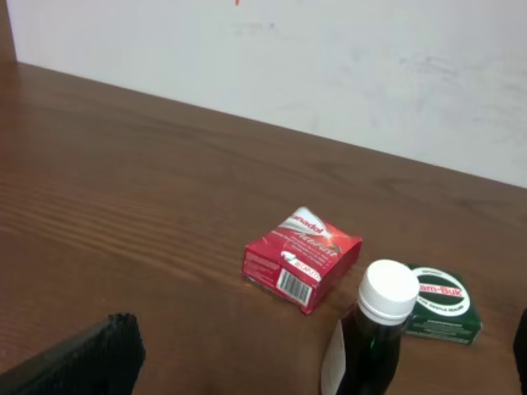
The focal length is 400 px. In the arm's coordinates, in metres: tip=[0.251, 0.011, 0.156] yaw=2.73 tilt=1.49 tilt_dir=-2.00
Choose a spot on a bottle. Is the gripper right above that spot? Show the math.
Bottle: at (371, 338)
Where the gripper would land: below the picture
Offset right in the picture ≈ 0.050 m
Offset up in the picture ≈ 0.076 m
Picture right, in the arm's axes = (cos(yaw), sin(yaw)) = (cos(2.73), sin(2.73)) = (-0.916, 0.400)
Picture up, in the arm's axes = (-sin(yaw), cos(yaw)) = (-0.400, -0.916)
Move = offset right × picture right + offset up × picture up = 0.050 × (-0.916, 0.400) + 0.076 × (-0.400, -0.916) = (-0.076, -0.050) m
Target = tip + move = (0.251, 0.011) + (-0.076, -0.050) = (0.175, -0.039) m
Length of the move = √((-0.076)² + (-0.050)²) = 0.091 m
Lined up (within 0.02 m)? 0.091 ≥ 0.02, so no
